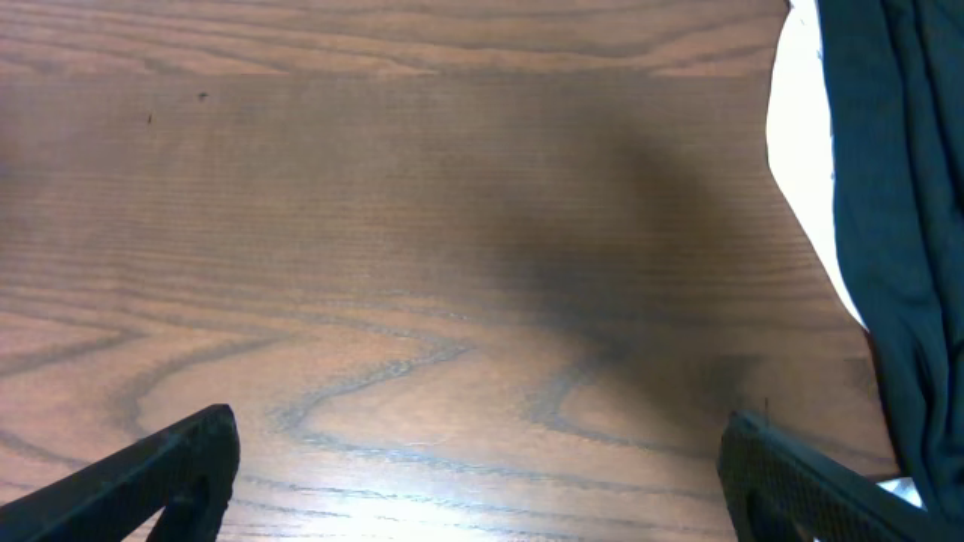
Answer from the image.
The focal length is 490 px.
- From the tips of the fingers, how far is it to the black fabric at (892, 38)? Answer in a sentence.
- That's about 36.7 cm.
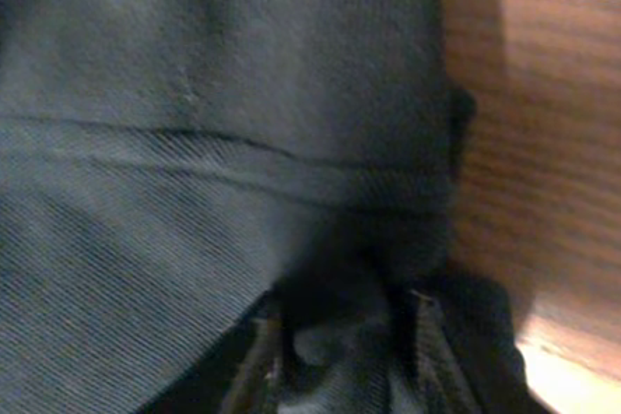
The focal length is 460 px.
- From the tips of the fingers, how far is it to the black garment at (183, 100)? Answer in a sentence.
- That's about 6.8 cm.
